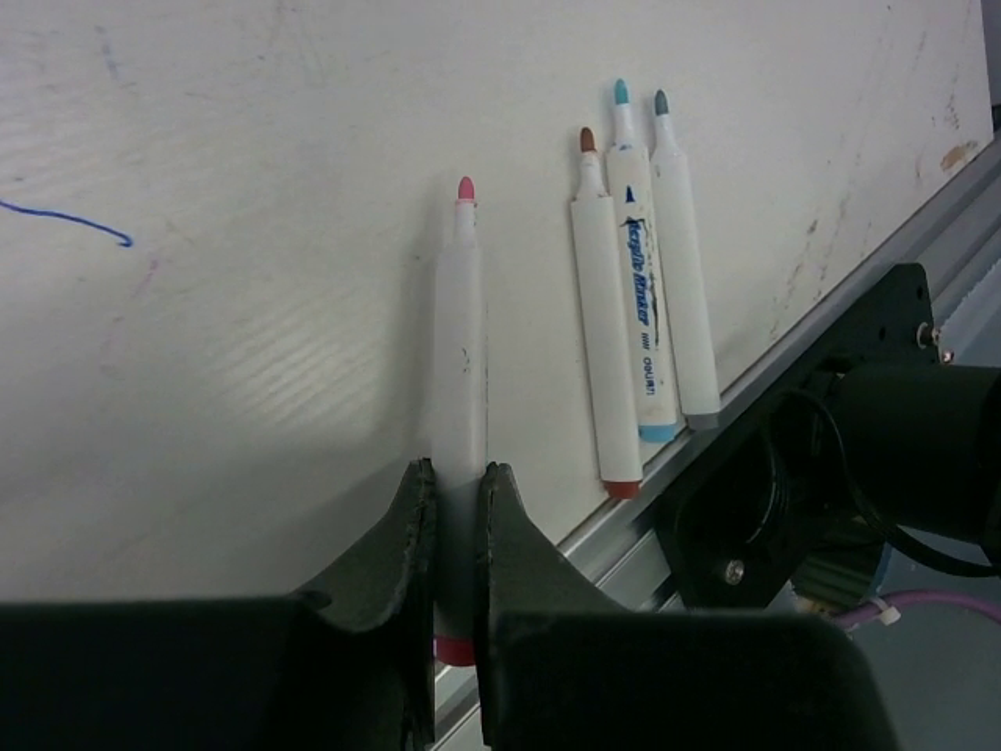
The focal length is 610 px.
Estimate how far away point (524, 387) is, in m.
0.177
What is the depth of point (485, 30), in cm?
16.0
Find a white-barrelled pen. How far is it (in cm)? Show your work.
Position in the image: (460, 301)
Opposite edges: (458, 201), (458, 664)
Span in pixels = 664 - 201 = 463 px
Actual span ~ 10.2 cm
Depth = focal length * actual span / span in pixels = 610 * 10.2 / 463 = 13.4 cm
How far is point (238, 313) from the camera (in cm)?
13.2
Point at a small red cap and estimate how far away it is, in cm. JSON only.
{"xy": [457, 653], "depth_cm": 12.3}
